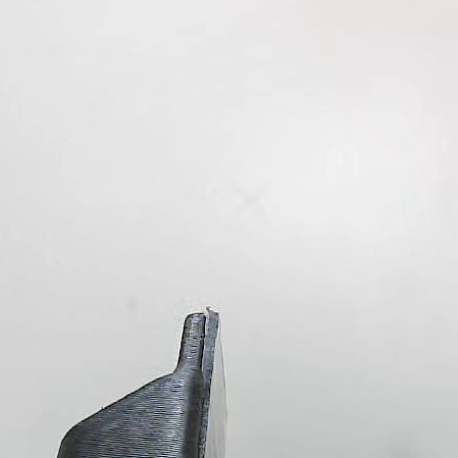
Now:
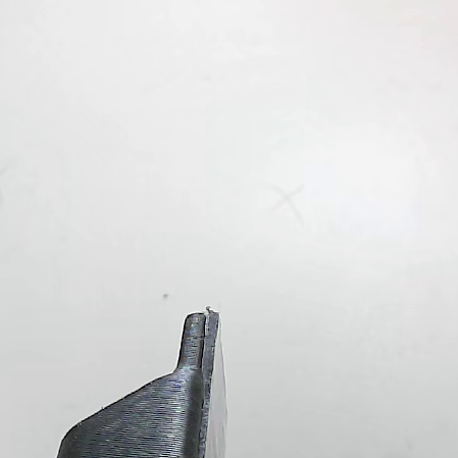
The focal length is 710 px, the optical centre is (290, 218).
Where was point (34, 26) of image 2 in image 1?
[0, 32]
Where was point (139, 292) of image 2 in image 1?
[111, 309]
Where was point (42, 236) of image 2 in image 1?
[12, 253]
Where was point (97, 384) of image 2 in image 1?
[72, 404]
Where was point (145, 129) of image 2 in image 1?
[113, 137]
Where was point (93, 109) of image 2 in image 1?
[60, 119]
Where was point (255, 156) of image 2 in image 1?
[227, 163]
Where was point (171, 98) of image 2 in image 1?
[140, 104]
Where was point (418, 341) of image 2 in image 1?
[399, 352]
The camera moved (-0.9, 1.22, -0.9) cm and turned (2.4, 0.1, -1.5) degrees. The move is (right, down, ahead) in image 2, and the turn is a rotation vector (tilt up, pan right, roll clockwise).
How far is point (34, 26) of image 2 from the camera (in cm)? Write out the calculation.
Same point in image 1: (0, 32)
Lens distortion: too large to triangulate
Estimated depth ~ 25.7 cm
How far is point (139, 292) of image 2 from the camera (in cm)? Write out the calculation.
Same point in image 1: (111, 309)
Lens distortion: too large to triangulate
Estimated depth ~ 22.1 cm
